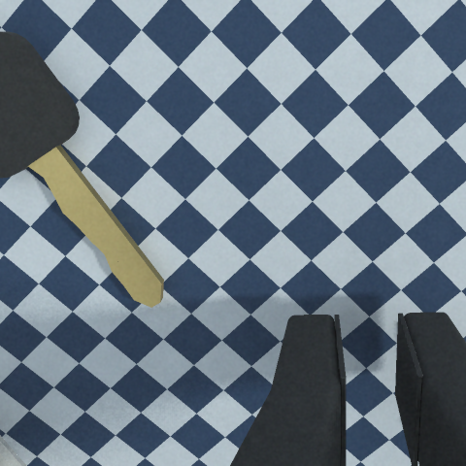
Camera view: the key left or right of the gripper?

left

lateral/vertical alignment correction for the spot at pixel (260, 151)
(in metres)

left 0.019; up 0.035

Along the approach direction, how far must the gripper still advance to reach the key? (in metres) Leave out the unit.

0.008

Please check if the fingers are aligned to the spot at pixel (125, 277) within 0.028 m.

No.

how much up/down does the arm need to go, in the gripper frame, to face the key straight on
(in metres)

up 0.037

